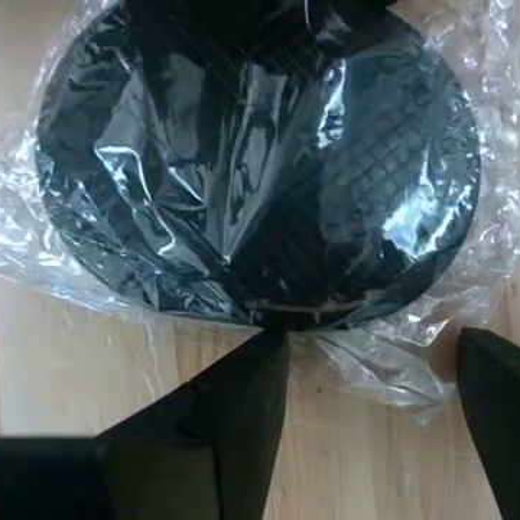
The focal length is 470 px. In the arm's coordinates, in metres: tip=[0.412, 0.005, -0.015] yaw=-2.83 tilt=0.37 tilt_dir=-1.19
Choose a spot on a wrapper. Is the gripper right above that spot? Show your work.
Wrapper: pixel (280, 161)
Where the gripper would land: (372, 342)
Gap right in the picture ≈ -0.020 m
Gap up in the picture ≈ 0.039 m
Picture right, in the arm's axes = (cos(yaw), sin(yaw)) = (cos(-2.83), sin(-2.83)) = (-0.952, -0.307)
Picture up, in the arm's axes = (-sin(yaw), cos(yaw)) = (0.307, -0.952)
Move = gap right × picture right + gap up × picture up = -0.020 × (-0.952, -0.307) + 0.039 × (0.307, -0.952) = (0.031, -0.031) m
Target = tip + move = (0.412, 0.005) + (0.031, -0.031) = (0.443, -0.026) m
Length of the move = √(0.031² + (-0.031)²) = 0.044 m
Lined up (within 0.02 m)? 0.044 ≥ 0.02, so no
